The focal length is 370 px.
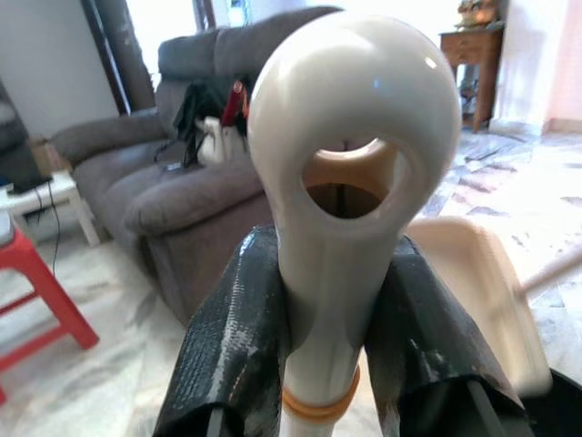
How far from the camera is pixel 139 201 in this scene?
0.918 meters

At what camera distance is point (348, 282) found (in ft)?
0.215

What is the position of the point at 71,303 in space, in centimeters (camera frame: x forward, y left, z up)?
(117.5, 71.0, -27.1)

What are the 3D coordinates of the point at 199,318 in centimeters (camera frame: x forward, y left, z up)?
(6.3, 1.6, -1.7)

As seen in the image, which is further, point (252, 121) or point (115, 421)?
point (115, 421)

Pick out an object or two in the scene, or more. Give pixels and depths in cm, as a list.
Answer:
- cream broom handle (351, 165): 6.8 cm

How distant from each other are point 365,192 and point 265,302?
0.027m

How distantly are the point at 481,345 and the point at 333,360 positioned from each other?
3.4cm

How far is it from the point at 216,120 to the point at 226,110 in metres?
0.122

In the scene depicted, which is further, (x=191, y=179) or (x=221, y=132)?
(x=221, y=132)

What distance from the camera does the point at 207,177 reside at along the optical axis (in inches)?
38.38

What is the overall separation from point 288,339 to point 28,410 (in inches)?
52.73

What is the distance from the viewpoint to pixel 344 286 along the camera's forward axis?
66mm

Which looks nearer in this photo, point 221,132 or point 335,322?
point 335,322

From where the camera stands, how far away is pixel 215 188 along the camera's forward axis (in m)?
0.945

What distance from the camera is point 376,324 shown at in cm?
7.5

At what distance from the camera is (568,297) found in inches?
44.91

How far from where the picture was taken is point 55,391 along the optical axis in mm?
1100
